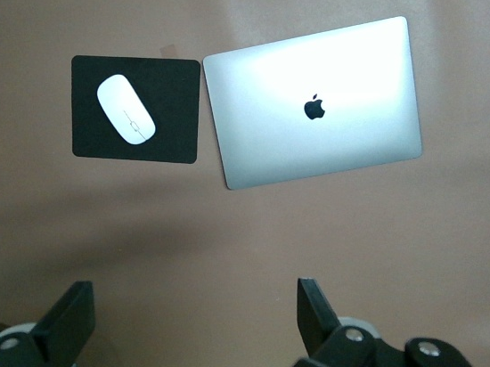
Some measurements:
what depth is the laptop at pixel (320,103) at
The laptop at pixel (320,103) is at a depth of 523 millimetres.
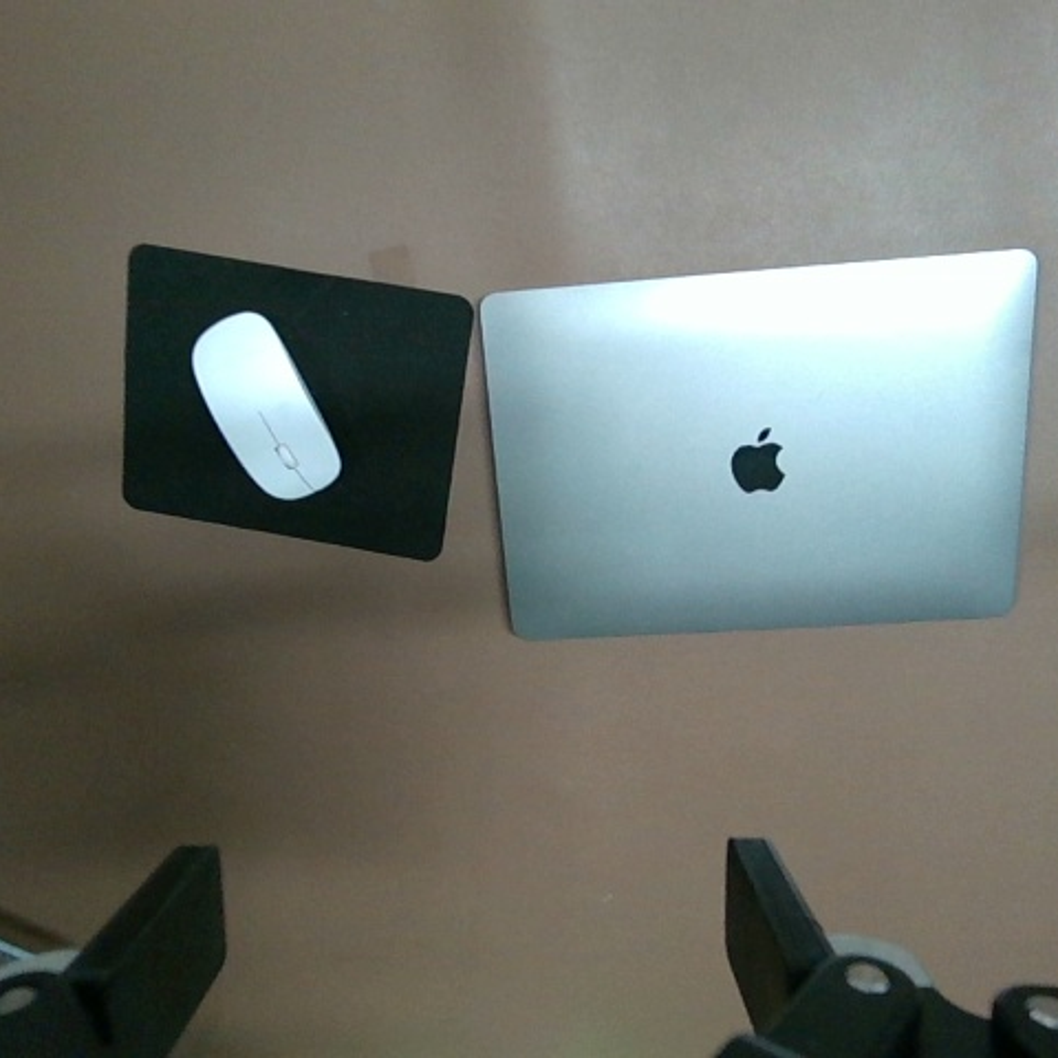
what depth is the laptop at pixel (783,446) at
The laptop at pixel (783,446) is at a depth of 493 millimetres.
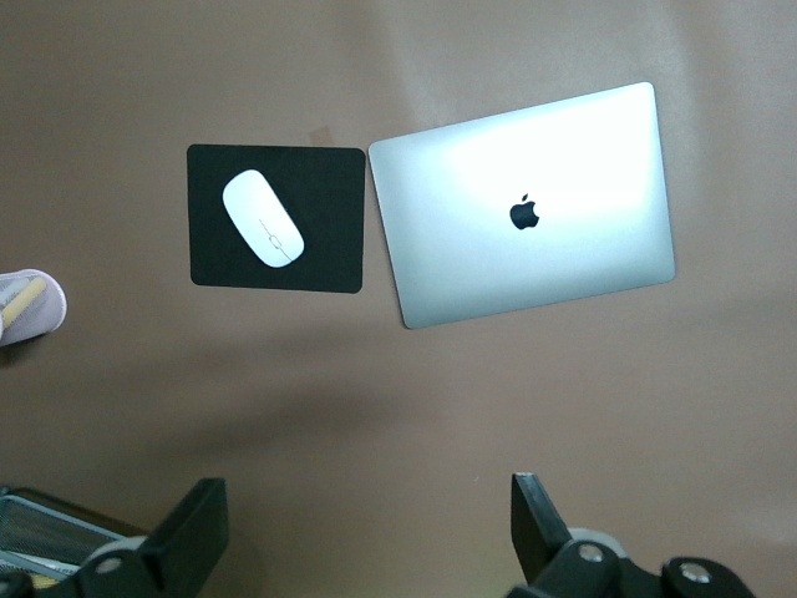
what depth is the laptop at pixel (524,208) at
The laptop at pixel (524,208) is at a depth of 524 millimetres.
